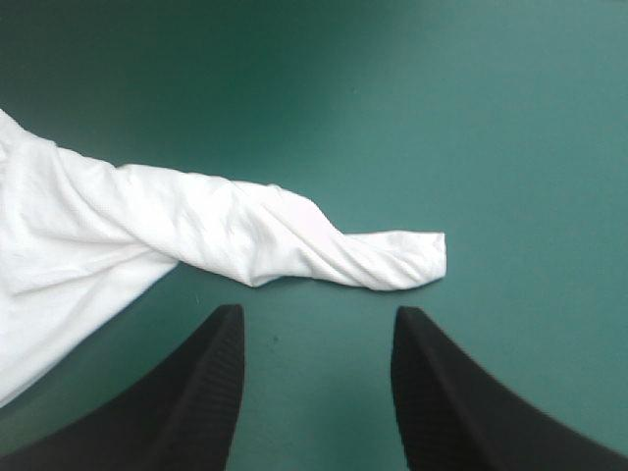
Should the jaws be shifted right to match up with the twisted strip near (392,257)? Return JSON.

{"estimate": true}

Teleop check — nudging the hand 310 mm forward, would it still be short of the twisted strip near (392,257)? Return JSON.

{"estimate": false}

